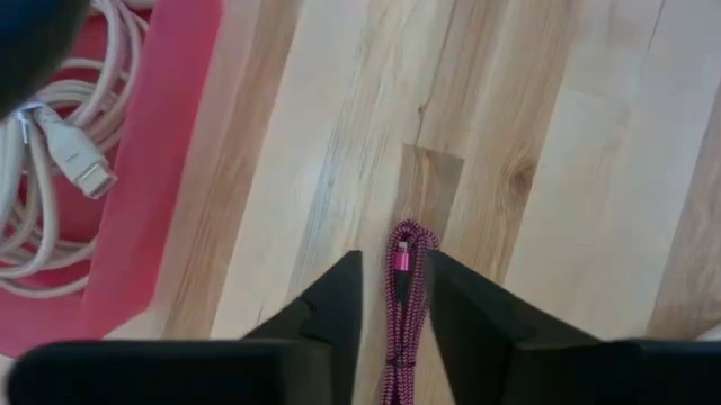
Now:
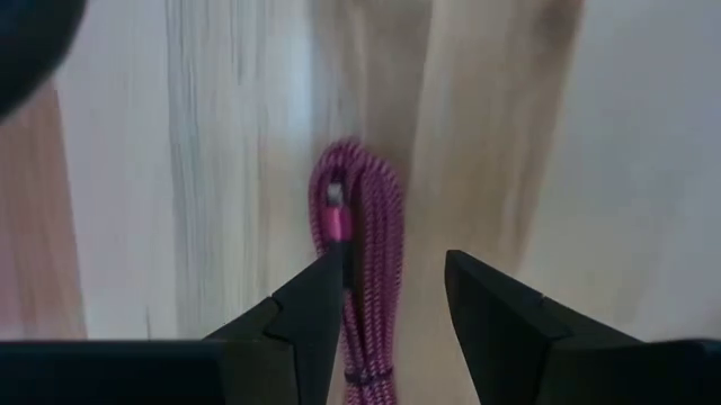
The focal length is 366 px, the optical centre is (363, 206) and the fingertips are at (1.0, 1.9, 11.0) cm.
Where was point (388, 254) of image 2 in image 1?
[425, 283]
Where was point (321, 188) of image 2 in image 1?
[394, 243]
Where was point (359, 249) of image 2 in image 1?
[411, 279]
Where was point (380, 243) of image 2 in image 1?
[422, 277]
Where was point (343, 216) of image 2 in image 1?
[406, 258]
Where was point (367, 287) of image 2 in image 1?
[411, 302]
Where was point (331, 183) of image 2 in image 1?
[401, 241]
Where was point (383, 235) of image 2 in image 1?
[425, 272]
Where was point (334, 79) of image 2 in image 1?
[408, 191]
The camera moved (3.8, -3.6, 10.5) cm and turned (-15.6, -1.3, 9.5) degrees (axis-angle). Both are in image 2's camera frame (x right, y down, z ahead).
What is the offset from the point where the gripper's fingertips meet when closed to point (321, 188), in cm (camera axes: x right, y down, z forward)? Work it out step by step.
Match in image 1: (394, 243)
Lens distortion: small
With the camera's turn undone = (394, 243) rotated by (15.6, 1.3, -9.5) degrees = (400, 137)
Shift in x = 400 - 321 = 79 px
Pixels from centre = 400 - 363 = 37 px
Depth = (focal length * move right - pixels from centre * move ahead) / shift = (366 * 3.8 - 37 * 10.5) / 79 = (1390.8 - 388.5) / 79 = 1002.3 / 79 = 12.7 cm
Right of the camera = (x - centre x) * depth / focal length = (321 - 363) * 12.7 / 366 = -1.5 cm
Down from the camera = (y - centre y) * depth / focal length = (188 - 206) * 12.7 / 366 = -0.6 cm
From the fingertips = (right, down, depth) - fingertips = (-1.5, -0.6, 12.7) - (1.0, 1.9, 11.0) = (-2.5, -2.5, 1.7) cm
Between the fingers? no
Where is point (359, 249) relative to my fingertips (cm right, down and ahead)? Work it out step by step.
Match in image 1: (411, 279)
Lens distortion: small
With the camera's turn undone = (411, 279) rotated by (15.6, 1.3, -9.5) degrees = (422, 169)
Shift in y = 169 - 249 = -80 px
Pixels from centre = 169 - 206 = -37 px
Depth = (focal length * move down - pixels from centre * move ahead) / shift = (366 * (-3.6) - (-37) * 10.5) / (-80) = (-1317.6 - (-388.5)) / (-80) = -929.1 / (-80) = 11.6 cm
Right of the camera = (x - centre x) * depth / focal length = (359 - 363) * 11.6 / 366 = -0.1 cm
Down from the camera = (y - centre y) * depth / focal length = (249 - 206) * 11.6 / 366 = 1.4 cm
From the fingertips = (right, down, depth) - fingertips = (-0.1, 1.4, 11.6) - (1.0, 1.9, 11.0) = (-1.1, -0.5, 0.6) cm
Between the fingers? maybe
